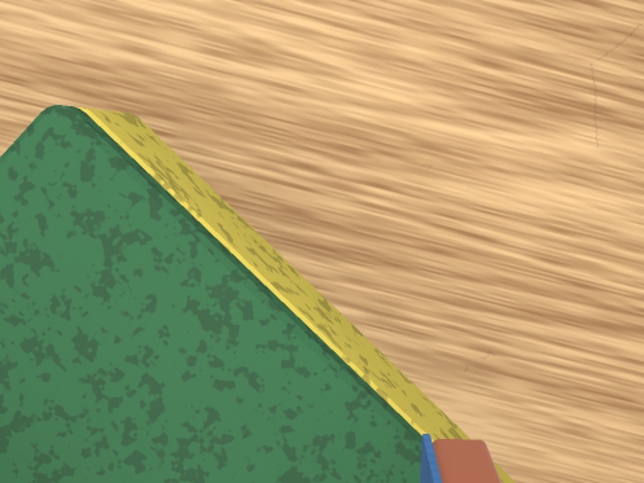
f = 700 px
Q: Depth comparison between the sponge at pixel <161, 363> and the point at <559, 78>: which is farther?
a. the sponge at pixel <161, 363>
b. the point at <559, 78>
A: b
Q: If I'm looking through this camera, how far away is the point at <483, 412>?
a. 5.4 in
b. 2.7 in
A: a
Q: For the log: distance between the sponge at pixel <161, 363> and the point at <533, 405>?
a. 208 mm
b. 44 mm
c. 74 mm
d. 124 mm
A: c
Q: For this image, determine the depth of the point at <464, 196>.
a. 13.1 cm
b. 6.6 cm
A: a
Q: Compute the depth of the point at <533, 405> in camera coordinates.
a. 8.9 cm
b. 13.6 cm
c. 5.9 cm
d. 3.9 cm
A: b
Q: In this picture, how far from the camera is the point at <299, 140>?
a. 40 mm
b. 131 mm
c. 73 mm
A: b
